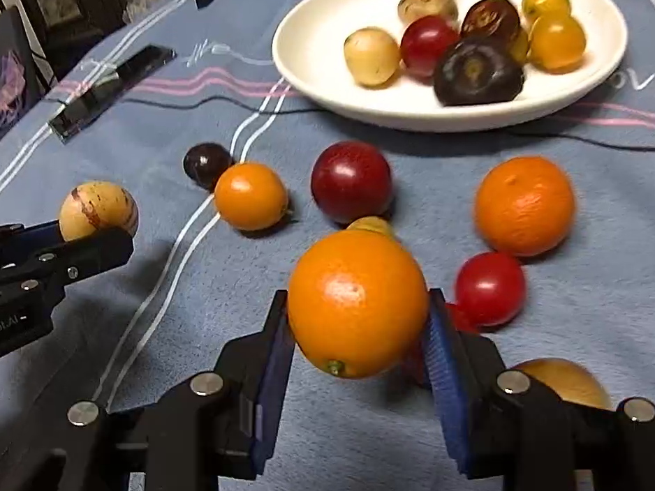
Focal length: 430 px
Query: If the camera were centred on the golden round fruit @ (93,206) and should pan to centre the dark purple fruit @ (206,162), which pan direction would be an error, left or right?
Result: left
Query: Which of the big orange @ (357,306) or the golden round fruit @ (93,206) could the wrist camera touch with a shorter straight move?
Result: the big orange
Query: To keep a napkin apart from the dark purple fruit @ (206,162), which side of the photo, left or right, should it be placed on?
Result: right
